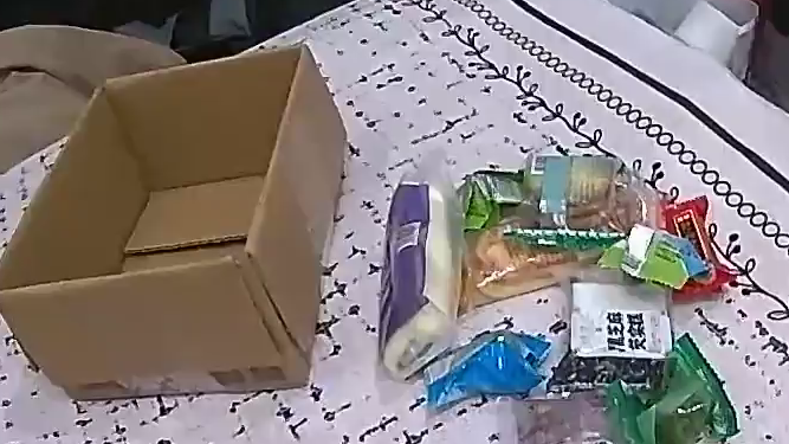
What's the as-the-crow-flies distance from the small blue packet at pixel <500, 361> to the cardboard box at pixel <212, 303>?
1: 138 mm
2: 203 mm
3: 300 mm
1
need width of the cardboard box at pixel <212, 303>
1: 87 mm
2: 181 mm
3: 20 mm
4: 42 mm
2
Which is closer to where the photo was taken from, the cardboard box at pixel <212, 303> or the green packet at pixel <659, 426>?
1: the green packet
2: the cardboard box
1
What's the depth of the small blue packet at pixel <500, 361> in this frame?
1: 269 mm
2: 408 mm
3: 177 mm
4: 116 mm
2
